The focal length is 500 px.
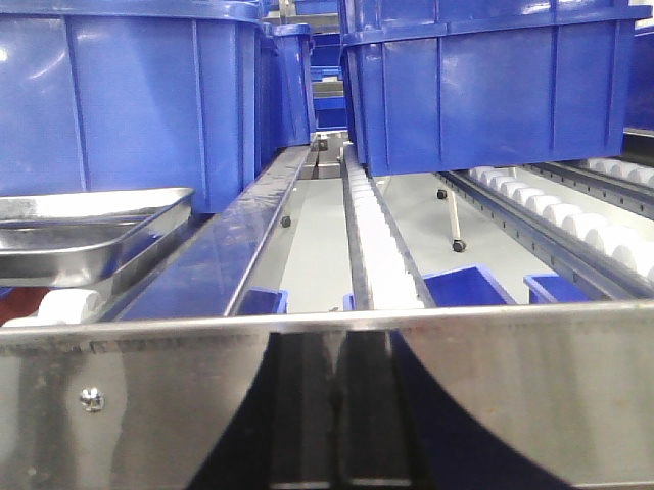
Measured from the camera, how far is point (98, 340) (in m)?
0.17

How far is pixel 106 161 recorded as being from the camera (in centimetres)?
42.5

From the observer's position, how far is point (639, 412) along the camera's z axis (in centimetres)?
16.7

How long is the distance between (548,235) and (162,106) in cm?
34.1

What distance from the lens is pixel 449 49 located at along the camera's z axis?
1.962 feet

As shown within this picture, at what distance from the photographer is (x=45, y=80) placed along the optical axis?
0.40 meters

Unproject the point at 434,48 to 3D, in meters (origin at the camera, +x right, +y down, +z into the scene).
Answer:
(0.128, -0.213, 0.599)

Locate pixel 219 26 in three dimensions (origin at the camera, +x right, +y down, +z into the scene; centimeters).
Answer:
(-8.6, -16.4, 41.0)

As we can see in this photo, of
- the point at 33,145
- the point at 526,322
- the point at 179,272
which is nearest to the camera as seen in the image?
the point at 526,322

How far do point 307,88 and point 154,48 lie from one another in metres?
0.50

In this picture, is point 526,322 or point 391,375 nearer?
point 391,375

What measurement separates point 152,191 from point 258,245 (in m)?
0.17

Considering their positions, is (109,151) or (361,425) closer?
(361,425)

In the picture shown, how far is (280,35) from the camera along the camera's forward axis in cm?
80.9

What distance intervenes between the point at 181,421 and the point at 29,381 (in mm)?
52

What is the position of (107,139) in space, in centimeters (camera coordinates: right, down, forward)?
(-18.1, -7.4, 42.2)

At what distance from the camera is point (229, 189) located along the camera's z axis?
45.3cm

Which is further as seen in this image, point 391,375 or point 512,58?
point 512,58

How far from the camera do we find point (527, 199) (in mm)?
471

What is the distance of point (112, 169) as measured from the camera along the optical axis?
0.43 meters

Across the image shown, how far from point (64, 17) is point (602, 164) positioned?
0.60 metres

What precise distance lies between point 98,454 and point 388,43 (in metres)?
0.55

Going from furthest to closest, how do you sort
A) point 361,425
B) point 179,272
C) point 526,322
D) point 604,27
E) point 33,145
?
point 604,27 → point 33,145 → point 179,272 → point 526,322 → point 361,425
